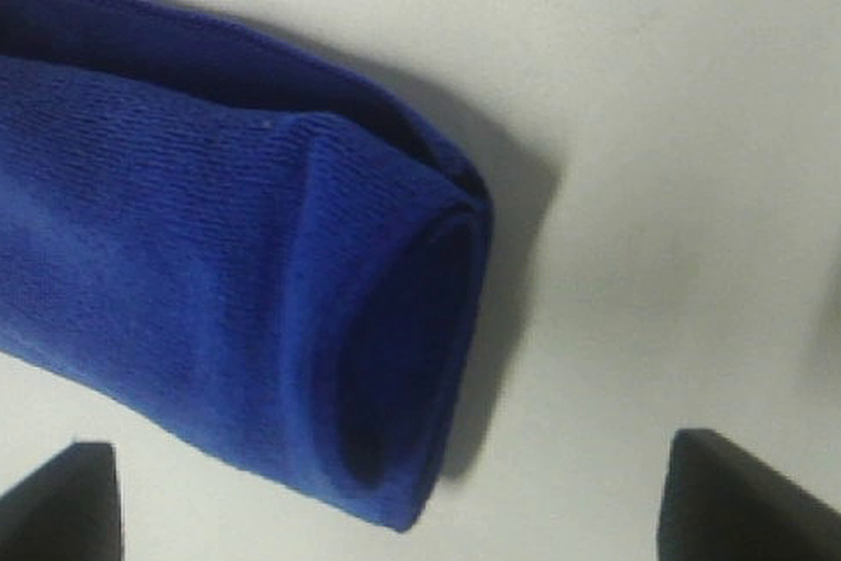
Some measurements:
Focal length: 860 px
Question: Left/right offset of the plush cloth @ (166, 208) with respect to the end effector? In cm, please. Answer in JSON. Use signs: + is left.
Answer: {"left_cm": 3.9}

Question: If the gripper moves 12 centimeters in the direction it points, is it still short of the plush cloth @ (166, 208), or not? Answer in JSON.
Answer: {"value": false}

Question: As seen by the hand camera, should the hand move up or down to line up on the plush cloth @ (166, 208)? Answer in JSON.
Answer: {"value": "up"}

